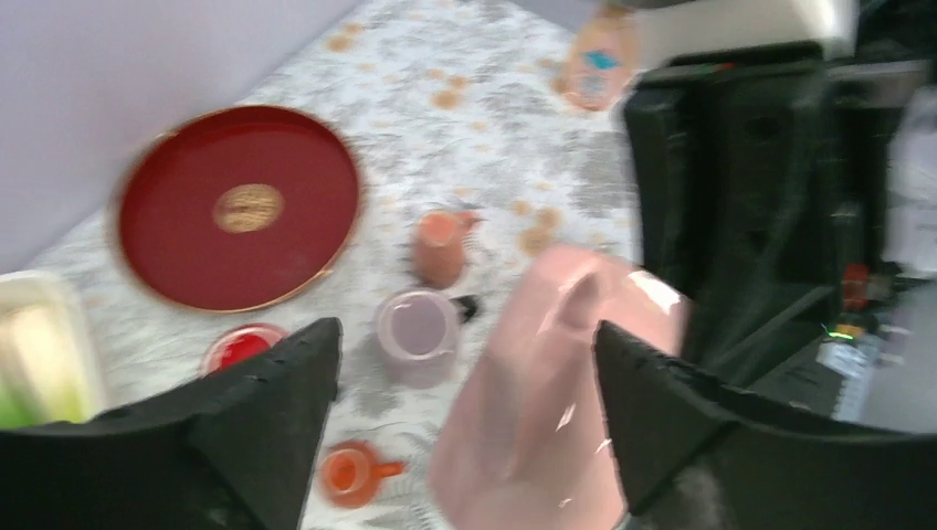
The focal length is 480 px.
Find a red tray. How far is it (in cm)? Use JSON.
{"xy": [239, 199], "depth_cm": 60.1}
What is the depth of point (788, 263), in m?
0.160
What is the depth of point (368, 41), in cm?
74.3
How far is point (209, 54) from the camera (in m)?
0.611
